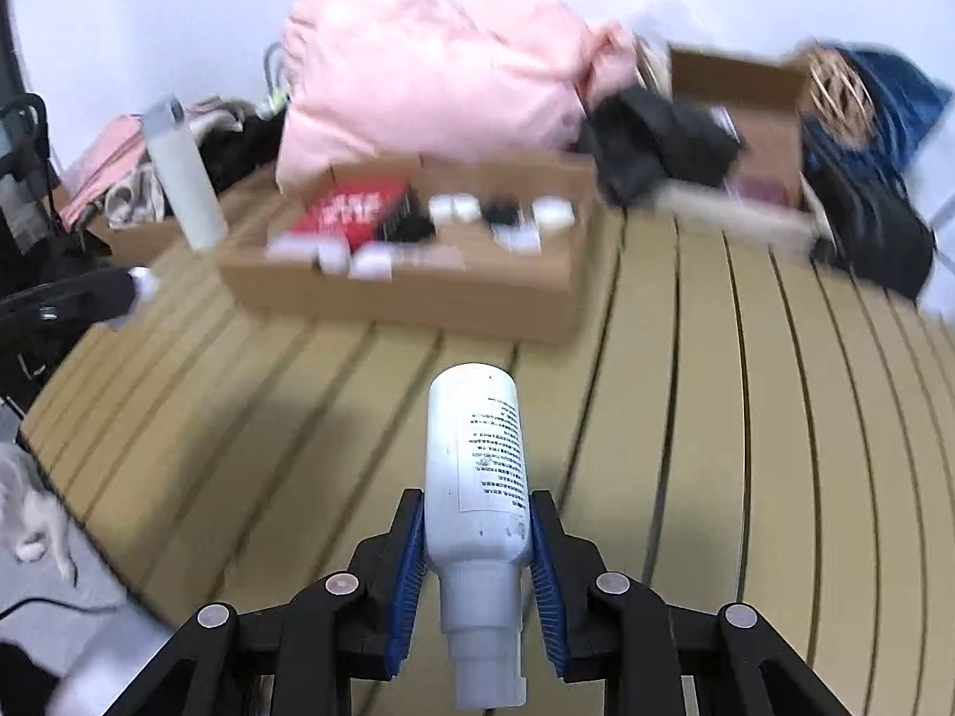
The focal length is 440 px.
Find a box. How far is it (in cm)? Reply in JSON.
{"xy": [502, 294], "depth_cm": 28.0}
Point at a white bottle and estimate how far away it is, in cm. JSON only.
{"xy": [478, 520], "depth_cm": 9.9}
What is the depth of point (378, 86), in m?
0.40
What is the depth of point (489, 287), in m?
0.28
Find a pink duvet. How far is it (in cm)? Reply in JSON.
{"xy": [392, 68], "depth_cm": 39.4}
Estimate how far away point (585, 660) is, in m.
0.06
